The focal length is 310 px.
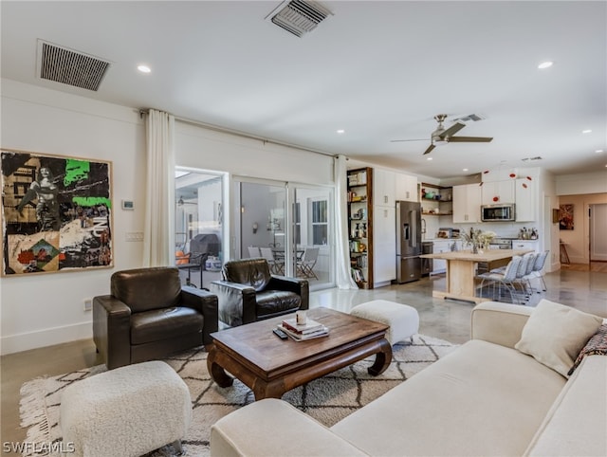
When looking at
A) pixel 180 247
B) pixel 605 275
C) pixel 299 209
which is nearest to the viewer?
pixel 180 247

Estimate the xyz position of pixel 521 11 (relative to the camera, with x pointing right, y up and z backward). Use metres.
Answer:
(1.56, 1.55, -2.23)

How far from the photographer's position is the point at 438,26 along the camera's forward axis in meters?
2.39

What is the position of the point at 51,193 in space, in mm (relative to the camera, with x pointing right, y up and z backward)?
(-2786, 383, -3439)

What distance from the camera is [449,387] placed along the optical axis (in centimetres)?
154

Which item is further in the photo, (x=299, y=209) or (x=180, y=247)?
(x=299, y=209)

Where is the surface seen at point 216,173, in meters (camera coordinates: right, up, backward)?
(-1.37, 0.86, -4.91)

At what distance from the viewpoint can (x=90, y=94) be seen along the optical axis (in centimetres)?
355

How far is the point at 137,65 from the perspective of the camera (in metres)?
2.96

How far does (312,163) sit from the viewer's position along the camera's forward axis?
619 centimetres

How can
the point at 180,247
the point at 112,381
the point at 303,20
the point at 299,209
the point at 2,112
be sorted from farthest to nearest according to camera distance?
the point at 299,209
the point at 180,247
the point at 2,112
the point at 303,20
the point at 112,381

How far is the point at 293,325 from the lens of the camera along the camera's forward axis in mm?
2402

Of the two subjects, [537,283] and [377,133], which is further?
[537,283]

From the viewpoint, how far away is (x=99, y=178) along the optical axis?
3.73 m

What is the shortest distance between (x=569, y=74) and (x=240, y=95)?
3.43 meters

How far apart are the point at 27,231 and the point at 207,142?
7.95ft

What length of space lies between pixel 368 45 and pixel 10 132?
369 centimetres

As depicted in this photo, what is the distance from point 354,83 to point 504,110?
222 centimetres

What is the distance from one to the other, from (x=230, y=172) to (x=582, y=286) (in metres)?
7.30

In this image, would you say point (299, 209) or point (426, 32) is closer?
point (426, 32)

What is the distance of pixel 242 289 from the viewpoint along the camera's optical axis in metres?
3.49

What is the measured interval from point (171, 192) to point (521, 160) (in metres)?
7.51

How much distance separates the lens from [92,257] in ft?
12.1
